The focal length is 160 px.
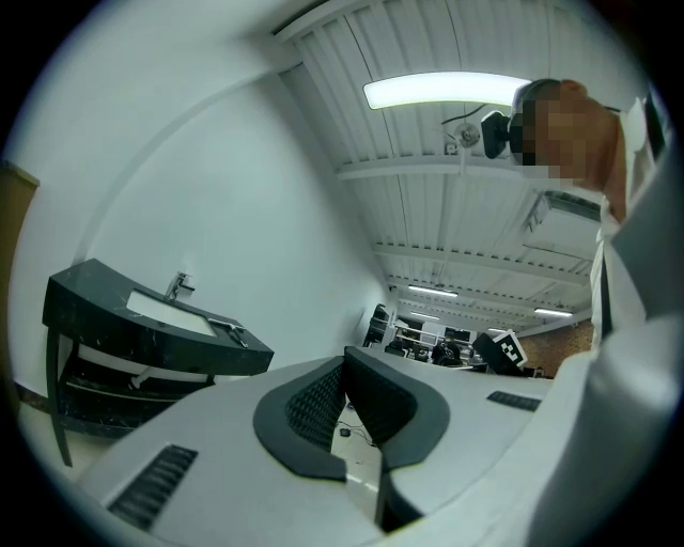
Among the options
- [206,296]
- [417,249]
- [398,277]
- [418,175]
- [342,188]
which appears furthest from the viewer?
[398,277]

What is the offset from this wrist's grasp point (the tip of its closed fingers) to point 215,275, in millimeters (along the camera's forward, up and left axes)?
(785, 25, 844)

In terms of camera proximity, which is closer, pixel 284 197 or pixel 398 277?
pixel 284 197

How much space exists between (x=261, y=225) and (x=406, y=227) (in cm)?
215.4

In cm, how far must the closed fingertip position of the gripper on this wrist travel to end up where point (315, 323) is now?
192.8

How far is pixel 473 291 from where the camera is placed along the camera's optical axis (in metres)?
3.378

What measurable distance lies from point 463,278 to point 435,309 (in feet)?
5.436

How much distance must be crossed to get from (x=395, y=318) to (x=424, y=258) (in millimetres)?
2721

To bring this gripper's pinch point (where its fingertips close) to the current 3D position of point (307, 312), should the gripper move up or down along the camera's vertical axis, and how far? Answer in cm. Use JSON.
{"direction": "down", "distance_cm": 41.5}

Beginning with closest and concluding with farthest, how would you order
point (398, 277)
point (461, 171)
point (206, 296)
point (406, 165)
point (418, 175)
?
1. point (206, 296)
2. point (461, 171)
3. point (406, 165)
4. point (418, 175)
5. point (398, 277)

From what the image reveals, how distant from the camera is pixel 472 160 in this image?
1.107 m

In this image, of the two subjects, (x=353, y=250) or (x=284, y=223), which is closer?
(x=284, y=223)

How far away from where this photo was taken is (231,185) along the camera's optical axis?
877mm

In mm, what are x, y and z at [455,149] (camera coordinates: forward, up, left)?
(1155, 1188, -1094)

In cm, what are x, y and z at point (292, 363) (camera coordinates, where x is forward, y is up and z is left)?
(162.2, -104.8, 57.2)

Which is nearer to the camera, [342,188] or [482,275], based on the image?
[342,188]

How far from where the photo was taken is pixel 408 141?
51.66 inches

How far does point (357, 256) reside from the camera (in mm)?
2640

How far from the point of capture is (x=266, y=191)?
112.2 cm

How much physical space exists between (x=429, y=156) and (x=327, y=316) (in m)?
2.237

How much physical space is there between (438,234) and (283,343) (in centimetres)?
263.1

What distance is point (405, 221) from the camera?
7.759 feet

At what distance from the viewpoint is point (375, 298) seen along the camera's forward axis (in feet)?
12.399

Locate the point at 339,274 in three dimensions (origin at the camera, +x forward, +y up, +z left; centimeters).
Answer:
(223.8, -4.5, 5.5)

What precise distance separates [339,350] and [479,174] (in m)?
2.995

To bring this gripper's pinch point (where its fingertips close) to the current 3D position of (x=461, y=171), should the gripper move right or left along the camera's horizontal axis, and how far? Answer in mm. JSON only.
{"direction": "right", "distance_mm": 1109}

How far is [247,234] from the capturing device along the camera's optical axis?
3.467 feet
